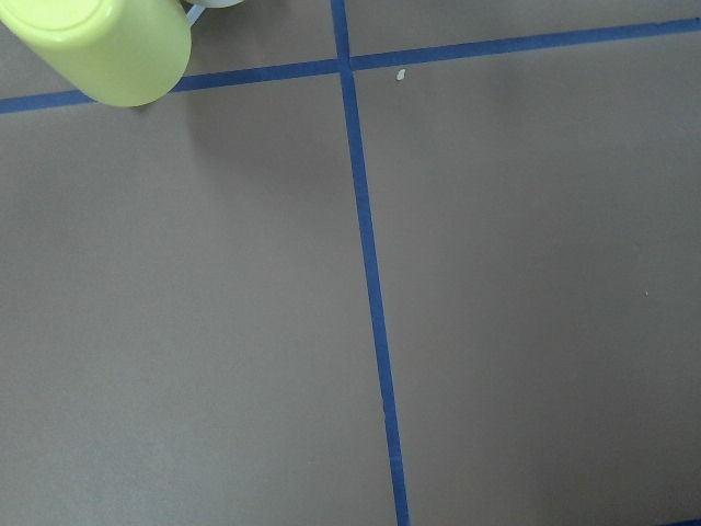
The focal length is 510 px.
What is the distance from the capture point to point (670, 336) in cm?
40.0

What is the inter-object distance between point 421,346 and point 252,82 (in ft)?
0.76

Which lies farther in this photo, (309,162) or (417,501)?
(417,501)

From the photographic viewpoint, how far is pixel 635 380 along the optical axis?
40.3cm

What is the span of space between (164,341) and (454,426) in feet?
0.76

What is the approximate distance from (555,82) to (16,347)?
1.450 feet

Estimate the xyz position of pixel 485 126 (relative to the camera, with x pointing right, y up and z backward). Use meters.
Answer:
(0.099, 0.102, -0.374)

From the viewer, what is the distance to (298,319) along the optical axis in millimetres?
384

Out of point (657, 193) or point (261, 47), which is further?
point (657, 193)

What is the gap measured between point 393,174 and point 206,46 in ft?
0.53

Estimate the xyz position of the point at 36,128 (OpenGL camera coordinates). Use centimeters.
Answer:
(-22.2, 9.7, -35.8)

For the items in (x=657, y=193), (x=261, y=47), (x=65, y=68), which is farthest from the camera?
(x=657, y=193)

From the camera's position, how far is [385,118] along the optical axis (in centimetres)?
37.0

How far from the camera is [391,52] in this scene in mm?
365

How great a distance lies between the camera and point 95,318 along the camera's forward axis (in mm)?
375

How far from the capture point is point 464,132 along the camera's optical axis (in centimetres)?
37.4

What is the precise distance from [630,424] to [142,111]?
443mm

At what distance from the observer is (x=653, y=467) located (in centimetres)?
41.3

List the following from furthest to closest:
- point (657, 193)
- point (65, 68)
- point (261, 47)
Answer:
point (657, 193) → point (261, 47) → point (65, 68)

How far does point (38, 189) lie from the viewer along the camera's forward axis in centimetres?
36.3

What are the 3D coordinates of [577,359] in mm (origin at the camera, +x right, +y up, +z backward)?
(177, -74, -399)

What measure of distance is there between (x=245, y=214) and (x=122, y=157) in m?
0.10

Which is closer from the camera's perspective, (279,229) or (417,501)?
(279,229)
